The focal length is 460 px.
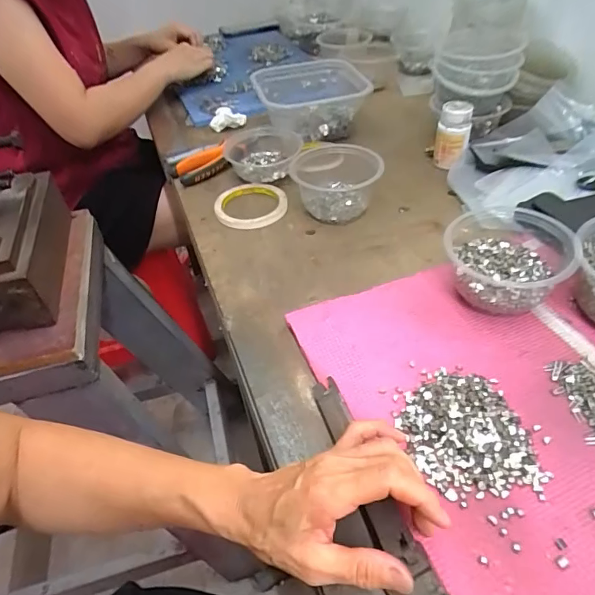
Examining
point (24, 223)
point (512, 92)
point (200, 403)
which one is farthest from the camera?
point (200, 403)

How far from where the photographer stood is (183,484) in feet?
1.078

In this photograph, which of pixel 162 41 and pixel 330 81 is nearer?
pixel 330 81

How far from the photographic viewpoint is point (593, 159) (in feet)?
1.970

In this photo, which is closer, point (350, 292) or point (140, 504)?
point (140, 504)

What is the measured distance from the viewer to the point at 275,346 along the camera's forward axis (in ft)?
1.478

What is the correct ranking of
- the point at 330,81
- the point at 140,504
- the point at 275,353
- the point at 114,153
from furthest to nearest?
the point at 114,153 > the point at 330,81 > the point at 275,353 > the point at 140,504

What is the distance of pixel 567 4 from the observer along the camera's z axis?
67.1 centimetres

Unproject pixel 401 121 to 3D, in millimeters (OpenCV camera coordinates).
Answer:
(176, -298, 774)

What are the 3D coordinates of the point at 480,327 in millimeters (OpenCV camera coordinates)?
(174, 28, 435)

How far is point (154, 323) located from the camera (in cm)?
90.4

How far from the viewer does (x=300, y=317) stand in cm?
45.2

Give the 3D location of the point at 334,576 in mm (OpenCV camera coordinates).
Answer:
(22, 167, 272)

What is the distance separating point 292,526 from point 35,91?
2.508ft

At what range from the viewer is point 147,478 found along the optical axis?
33.6cm

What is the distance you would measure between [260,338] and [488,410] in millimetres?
217

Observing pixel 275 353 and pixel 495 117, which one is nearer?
pixel 275 353

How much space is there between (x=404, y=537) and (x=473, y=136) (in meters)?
0.591

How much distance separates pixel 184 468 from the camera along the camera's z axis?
344 mm

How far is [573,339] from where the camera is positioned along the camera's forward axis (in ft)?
1.358

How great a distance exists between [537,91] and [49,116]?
75.8 centimetres

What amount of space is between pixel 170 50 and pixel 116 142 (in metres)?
0.231

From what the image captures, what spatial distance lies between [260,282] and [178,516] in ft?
0.839
